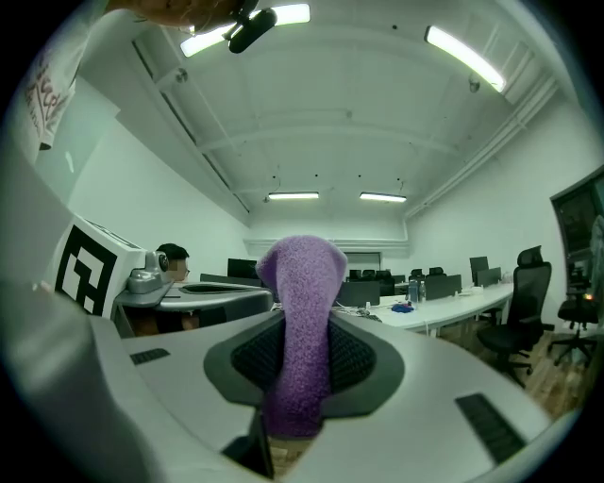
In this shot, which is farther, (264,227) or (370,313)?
(264,227)

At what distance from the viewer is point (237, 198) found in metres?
4.061

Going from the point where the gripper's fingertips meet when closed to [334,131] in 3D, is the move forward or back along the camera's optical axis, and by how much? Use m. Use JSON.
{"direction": "forward", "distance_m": 1.962}

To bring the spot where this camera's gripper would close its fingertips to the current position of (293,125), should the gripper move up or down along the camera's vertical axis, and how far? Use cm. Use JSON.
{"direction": "up", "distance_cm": 209.9}

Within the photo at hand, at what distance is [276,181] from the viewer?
363.1cm

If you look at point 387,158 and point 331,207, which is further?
point 331,207

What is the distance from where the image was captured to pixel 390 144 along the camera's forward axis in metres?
2.267

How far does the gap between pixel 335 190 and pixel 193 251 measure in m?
3.685

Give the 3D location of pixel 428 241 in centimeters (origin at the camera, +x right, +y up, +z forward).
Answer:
(325.1, -0.1, 307.0)

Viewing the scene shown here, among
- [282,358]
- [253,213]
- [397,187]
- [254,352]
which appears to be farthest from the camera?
[253,213]

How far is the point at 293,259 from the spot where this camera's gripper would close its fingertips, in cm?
3.9

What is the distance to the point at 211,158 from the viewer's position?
2685 mm

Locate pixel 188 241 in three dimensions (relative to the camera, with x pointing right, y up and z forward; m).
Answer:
(-2.176, 0.017, 2.210)

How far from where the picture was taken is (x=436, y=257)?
109.49 inches

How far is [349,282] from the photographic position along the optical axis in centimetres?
133.0

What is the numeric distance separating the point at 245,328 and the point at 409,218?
511.4 centimetres

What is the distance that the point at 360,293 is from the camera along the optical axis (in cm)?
129.9

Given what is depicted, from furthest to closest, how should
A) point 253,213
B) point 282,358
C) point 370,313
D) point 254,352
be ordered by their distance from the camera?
point 253,213 → point 370,313 → point 282,358 → point 254,352

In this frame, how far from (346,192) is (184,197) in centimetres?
387.7

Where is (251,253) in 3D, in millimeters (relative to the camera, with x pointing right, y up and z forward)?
(-1761, -372, 4467)

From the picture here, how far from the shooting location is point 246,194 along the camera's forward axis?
4.142 meters

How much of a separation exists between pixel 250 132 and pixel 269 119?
419mm

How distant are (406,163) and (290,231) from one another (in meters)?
3.671

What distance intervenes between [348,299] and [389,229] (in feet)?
12.163

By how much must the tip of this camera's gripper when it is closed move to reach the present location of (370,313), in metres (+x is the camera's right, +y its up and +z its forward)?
(0.538, -0.536, 0.932)

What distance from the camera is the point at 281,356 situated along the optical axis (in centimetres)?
9.3

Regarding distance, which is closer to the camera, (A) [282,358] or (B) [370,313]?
(A) [282,358]
